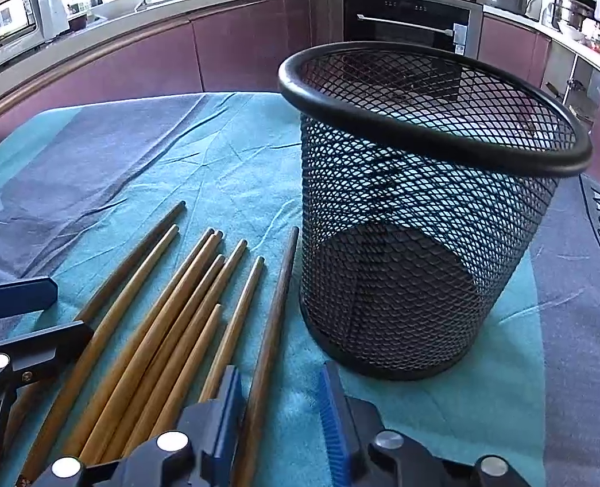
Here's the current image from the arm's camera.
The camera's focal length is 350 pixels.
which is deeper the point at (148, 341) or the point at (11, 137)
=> point at (11, 137)
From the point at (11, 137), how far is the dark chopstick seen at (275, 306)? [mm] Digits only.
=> 427
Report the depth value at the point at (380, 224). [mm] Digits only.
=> 83
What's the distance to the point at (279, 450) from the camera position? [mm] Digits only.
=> 101
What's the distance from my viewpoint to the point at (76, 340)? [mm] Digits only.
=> 117
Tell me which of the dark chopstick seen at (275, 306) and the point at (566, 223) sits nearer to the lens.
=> dark chopstick seen at (275, 306)
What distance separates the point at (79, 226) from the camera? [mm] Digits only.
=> 183
